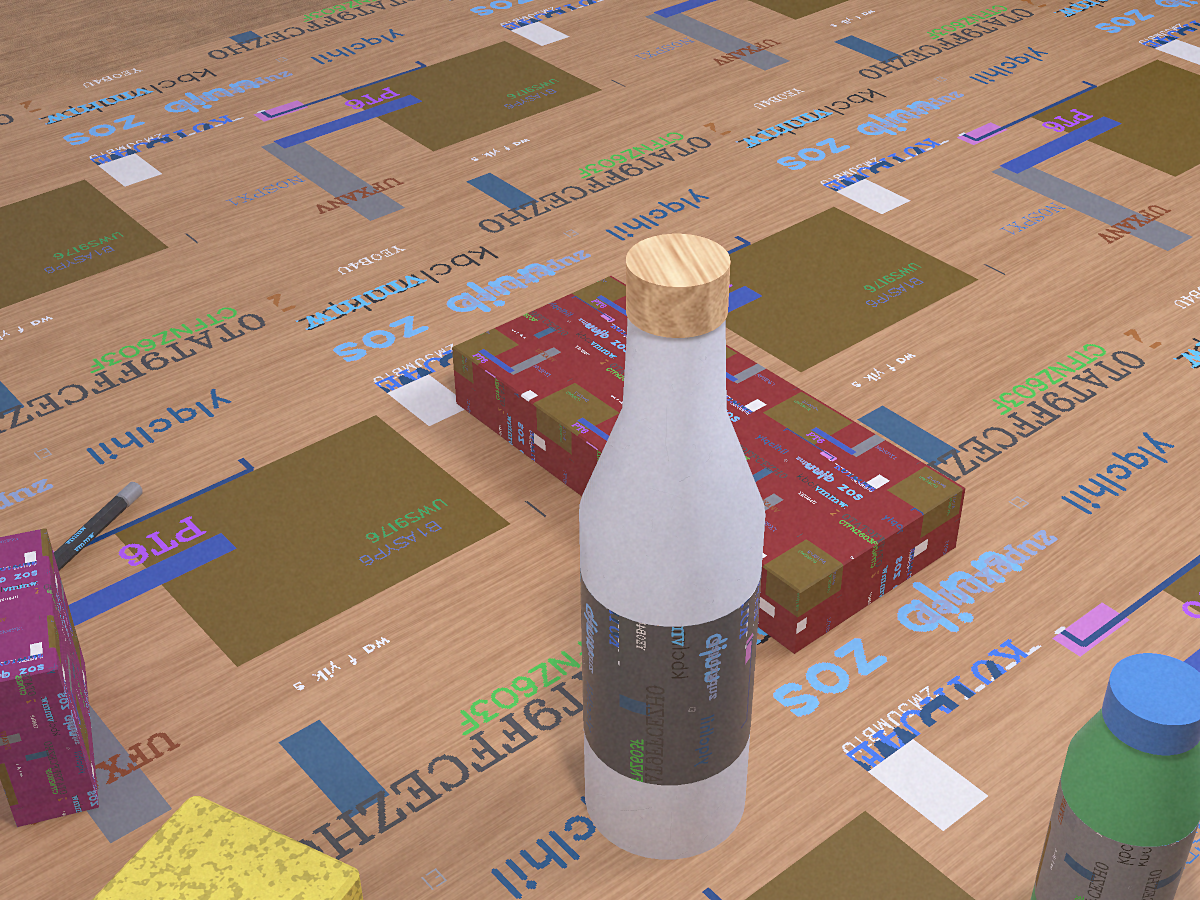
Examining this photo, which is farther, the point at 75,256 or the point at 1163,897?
the point at 75,256

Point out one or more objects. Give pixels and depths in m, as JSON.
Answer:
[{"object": "box", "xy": [792, 443], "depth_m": 0.713}]

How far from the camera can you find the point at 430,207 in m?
0.962

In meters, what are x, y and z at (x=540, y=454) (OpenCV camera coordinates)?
(-0.028, 0.002, 0.753)

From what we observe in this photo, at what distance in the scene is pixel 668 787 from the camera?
55.1 centimetres

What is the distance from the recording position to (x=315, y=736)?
2.045 feet

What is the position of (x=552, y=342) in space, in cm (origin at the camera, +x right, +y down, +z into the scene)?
(-2.3, -5.2, 78.0)

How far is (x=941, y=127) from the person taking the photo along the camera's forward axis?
3.417ft

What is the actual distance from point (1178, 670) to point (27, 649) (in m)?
0.383

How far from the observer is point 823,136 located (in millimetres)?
1033

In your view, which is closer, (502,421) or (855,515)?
(855,515)

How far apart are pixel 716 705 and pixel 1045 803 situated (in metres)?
0.148

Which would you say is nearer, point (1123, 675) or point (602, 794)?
point (1123, 675)

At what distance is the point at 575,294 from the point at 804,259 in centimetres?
16.3

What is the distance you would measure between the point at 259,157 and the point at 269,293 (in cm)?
16.8

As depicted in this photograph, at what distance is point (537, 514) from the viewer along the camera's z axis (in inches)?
28.75

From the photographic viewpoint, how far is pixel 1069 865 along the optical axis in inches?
20.22

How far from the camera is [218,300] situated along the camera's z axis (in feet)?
2.886
